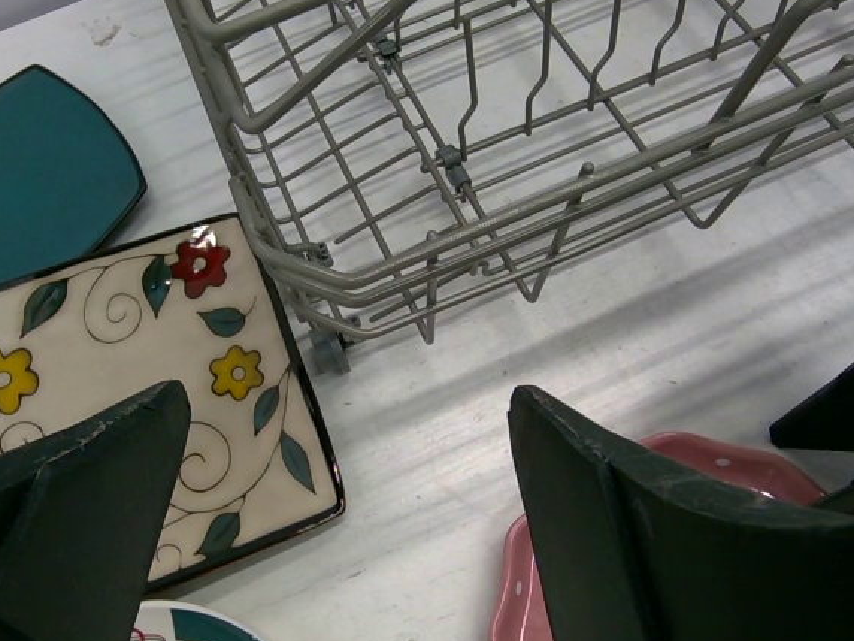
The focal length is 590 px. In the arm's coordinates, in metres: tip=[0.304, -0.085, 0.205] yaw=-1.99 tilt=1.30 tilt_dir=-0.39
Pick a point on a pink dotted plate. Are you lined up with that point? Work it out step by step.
Pink dotted plate: pixel (521, 638)
Going straight down, the gripper lands at: (390, 500)
Error right in the image ≈ 0.064 m
Error up in the image ≈ -0.068 m
Image right, in the arm's axes = (cos(yaw), sin(yaw)) = (cos(-1.99), sin(-1.99)) = (-0.407, -0.913)
Image up, in the arm's axes = (-sin(yaw), cos(yaw)) = (0.913, -0.407)
Move = error right * image right + error up * image up = 0.064 * (-0.407, -0.913) + (-0.068) * (0.913, -0.407) = (-0.088, -0.031) m
New position = tip + move = (0.304, -0.085) + (-0.088, -0.031) = (0.216, -0.116) m
Length of the move = sqrt((-0.088)^2 + (-0.031)^2) = 0.093 m
Lined up (within 0.02 m)? 0.093 >= 0.02, so no
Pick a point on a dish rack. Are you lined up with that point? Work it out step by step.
Dish rack: pixel (445, 132)
Going straight down, the gripper lands at: (390, 500)
Error right in the image ≈ 0.040 m
Error up in the image ≈ 0.246 m
Image right, in the arm's axes = (cos(yaw), sin(yaw)) = (cos(-1.99), sin(-1.99)) = (-0.407, -0.913)
Image up, in the arm's axes = (-sin(yaw), cos(yaw)) = (0.913, -0.407)
Move = error right * image right + error up * image up = 0.040 * (-0.407, -0.913) + 0.246 * (0.913, -0.407) = (0.208, -0.137) m
New position = tip + move = (0.304, -0.085) + (0.208, -0.137) = (0.512, -0.222) m
Length of the move = sqrt(0.208^2 + (-0.137)^2) = 0.249 m
Lined up (within 0.02 m)? 0.249 >= 0.02, so no
